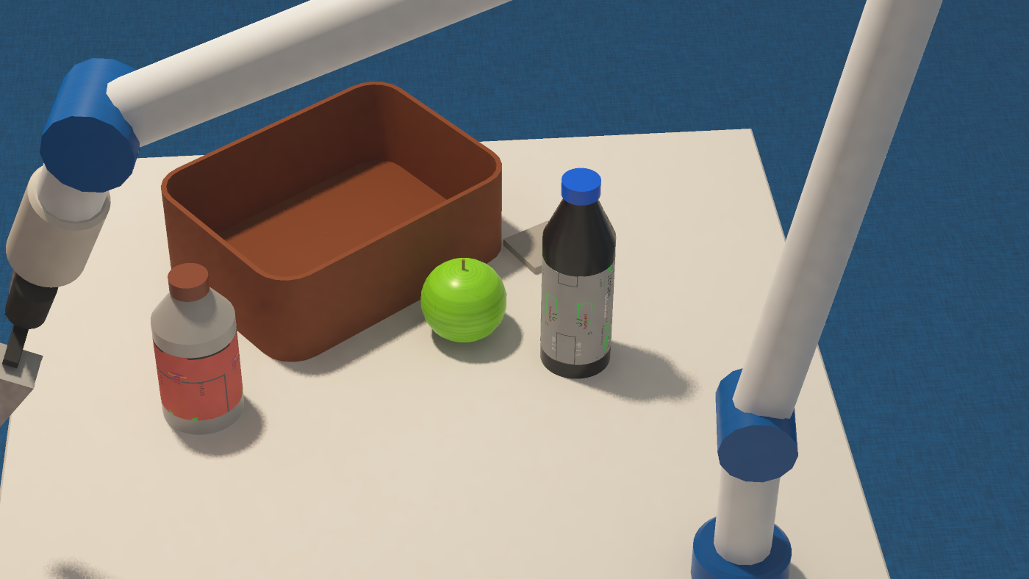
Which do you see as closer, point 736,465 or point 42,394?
point 736,465

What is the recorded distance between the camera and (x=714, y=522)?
4.928 feet

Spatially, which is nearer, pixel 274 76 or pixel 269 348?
pixel 274 76

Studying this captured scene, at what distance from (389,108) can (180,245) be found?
0.240 meters

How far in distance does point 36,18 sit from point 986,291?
64.05 inches

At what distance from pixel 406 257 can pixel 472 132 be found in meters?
1.575

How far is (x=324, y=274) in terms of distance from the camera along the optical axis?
5.399ft

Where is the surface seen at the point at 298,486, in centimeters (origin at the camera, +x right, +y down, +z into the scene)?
(-16.2, 14.8, 157.6)

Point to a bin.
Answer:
(330,209)

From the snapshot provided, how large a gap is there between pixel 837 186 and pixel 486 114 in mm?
2069

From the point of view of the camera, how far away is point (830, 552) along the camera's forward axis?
1.528 meters

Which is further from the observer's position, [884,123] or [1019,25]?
[1019,25]

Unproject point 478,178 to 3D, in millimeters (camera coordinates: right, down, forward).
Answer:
(-31, -95, 1789)

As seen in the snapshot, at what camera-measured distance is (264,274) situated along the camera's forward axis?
163.4 cm

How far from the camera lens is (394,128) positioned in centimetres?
186.0

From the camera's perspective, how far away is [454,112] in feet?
10.840

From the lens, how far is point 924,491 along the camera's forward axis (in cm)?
267.0

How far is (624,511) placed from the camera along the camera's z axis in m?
1.558
